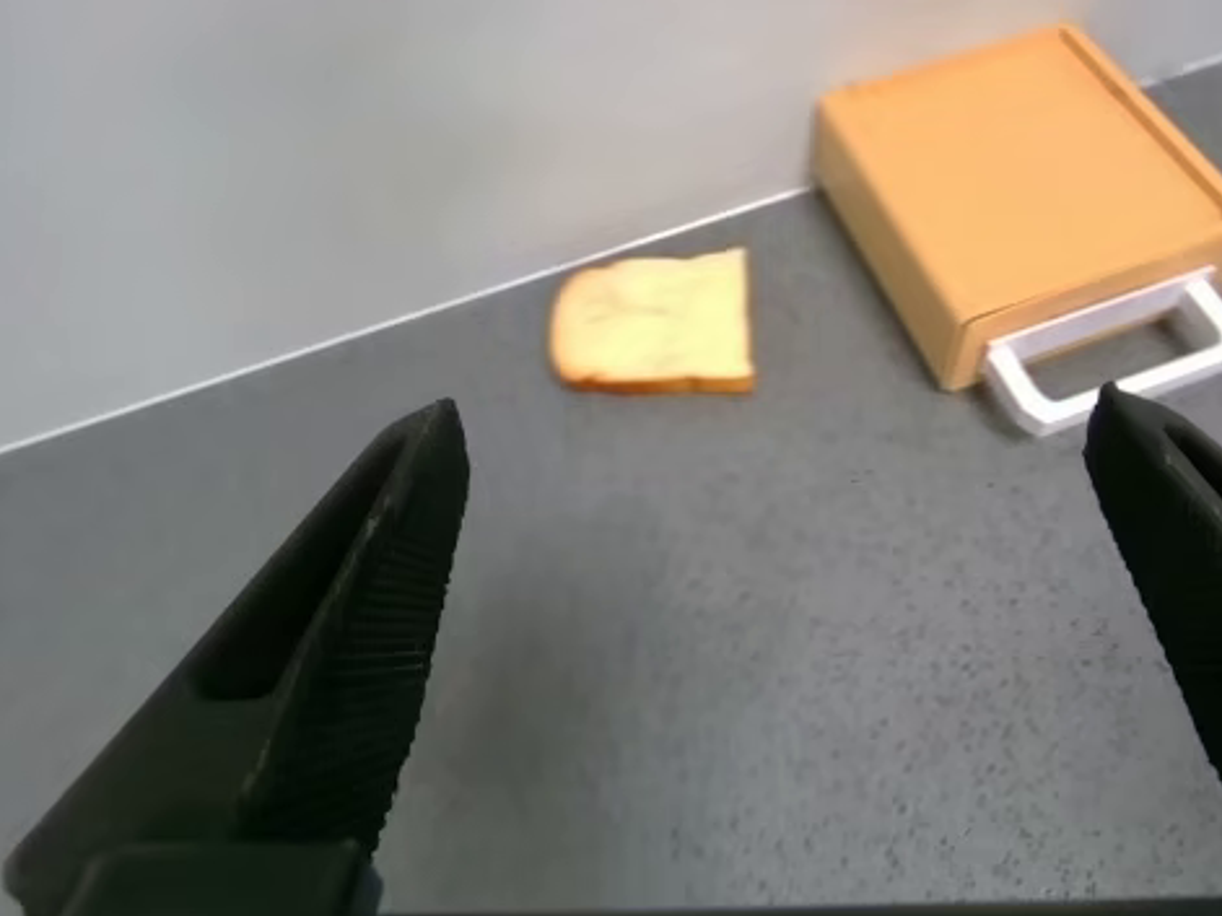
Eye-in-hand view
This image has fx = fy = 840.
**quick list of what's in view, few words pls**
bread slice, orange box with white handle, black gripper fingers

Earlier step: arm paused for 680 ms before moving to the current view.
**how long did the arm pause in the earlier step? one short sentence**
The arm paused for 680 ms.

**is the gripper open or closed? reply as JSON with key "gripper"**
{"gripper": "open"}

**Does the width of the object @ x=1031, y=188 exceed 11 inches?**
no

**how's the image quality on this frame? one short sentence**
The image is a bit soft and blurry, but the main objects are still easy to make out.

